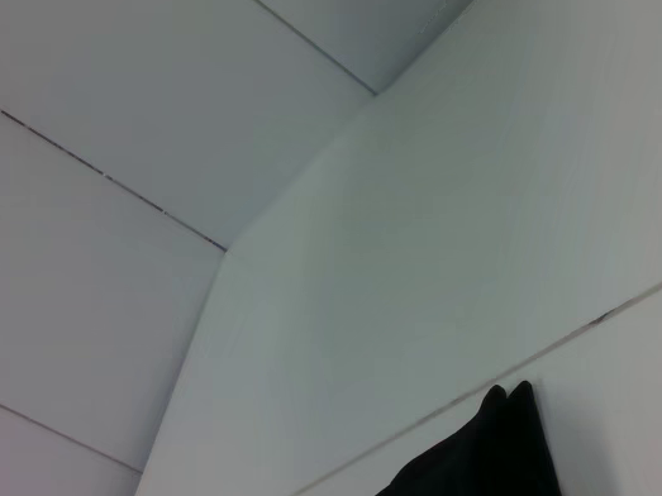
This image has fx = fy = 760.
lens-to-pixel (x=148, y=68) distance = 102.9 centimeters
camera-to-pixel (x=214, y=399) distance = 90.8 centimeters
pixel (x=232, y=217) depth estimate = 120.5 centimeters
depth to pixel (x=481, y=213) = 59.6 centimeters
